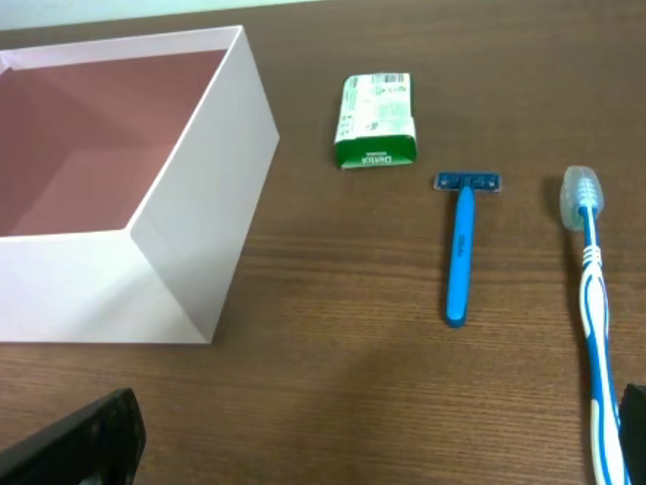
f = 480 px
> Is point (372,19) in excess of 0.2 m from the lens?
yep
> Compute the depth of point (323,157) in camera coordinates. Measure in m.
about 0.365 m
> Could you work out the distance between point (528,72) and point (156,164)? Measure in m.
about 0.320 m
> So which is further, point (156,164) or point (384,150)?
point (156,164)
> whats closer to the camera point (528,72) or point (258,31)
point (528,72)
> What's the distance from my viewpoint to point (56,306)? Measure in m.
about 0.263 m
> Calculate the distance from point (372,19) to point (56,306). Measure in m.
about 0.420 m
